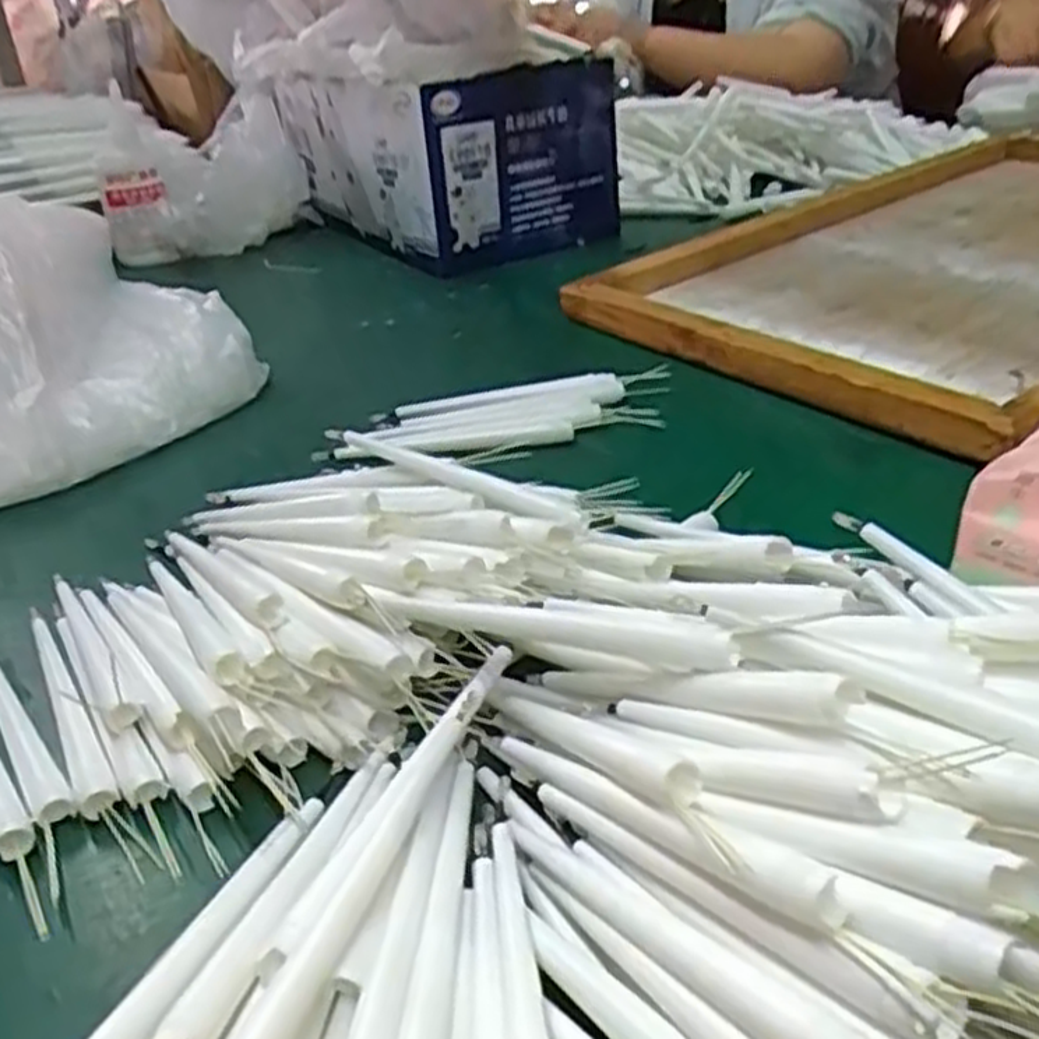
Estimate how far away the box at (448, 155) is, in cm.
81.7
